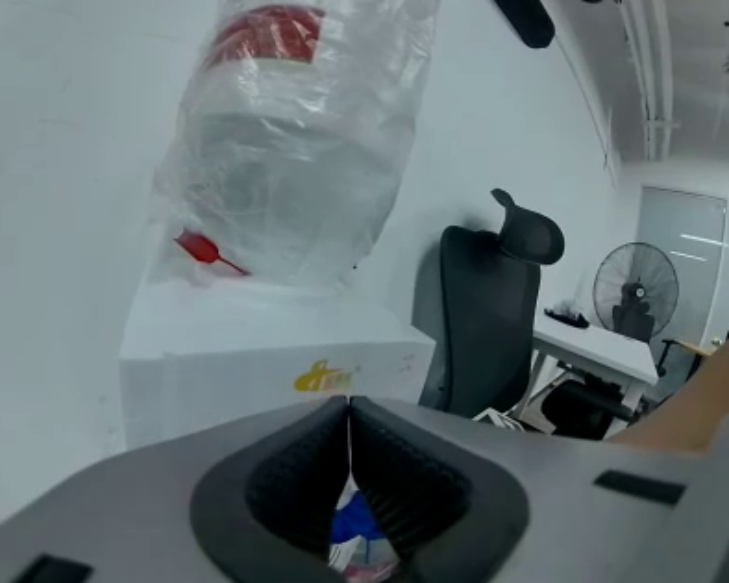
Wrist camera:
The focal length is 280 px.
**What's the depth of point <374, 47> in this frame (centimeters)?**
About 17.7 cm

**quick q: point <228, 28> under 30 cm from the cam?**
Yes

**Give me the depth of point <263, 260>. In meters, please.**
About 0.229 m

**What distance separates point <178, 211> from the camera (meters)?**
About 0.192 m

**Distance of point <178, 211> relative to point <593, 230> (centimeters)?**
About 255.7 cm

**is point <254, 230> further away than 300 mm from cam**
No

